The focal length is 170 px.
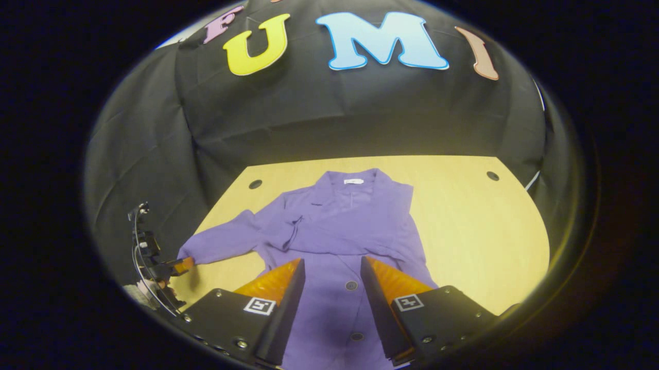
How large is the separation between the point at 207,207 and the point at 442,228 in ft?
3.692

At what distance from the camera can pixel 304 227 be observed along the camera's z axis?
0.376 meters

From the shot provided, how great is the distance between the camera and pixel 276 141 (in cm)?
60.3

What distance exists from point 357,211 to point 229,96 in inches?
26.67

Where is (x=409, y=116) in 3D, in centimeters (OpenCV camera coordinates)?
(25.5, -26.7, 44.2)

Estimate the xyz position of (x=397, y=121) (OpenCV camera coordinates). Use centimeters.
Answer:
(21.7, -25.0, 46.6)

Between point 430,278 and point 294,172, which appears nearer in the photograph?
point 430,278

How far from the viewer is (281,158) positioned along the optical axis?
0.661 m

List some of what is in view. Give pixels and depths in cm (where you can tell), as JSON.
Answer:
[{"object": "wooden table", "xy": [473, 221]}, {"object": "purple buttoned cardigan", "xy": [340, 226], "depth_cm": 36.3}]

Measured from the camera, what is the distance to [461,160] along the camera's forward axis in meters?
0.469

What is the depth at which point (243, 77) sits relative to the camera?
1.363 feet

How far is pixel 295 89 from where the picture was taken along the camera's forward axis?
1.469 feet

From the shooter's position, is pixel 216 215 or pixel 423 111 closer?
pixel 423 111

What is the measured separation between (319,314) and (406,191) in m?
0.361

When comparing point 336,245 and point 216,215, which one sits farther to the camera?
point 216,215

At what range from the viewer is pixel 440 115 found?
1.333ft

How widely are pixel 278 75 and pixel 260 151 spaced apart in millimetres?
369

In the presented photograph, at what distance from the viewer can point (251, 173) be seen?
66.3cm
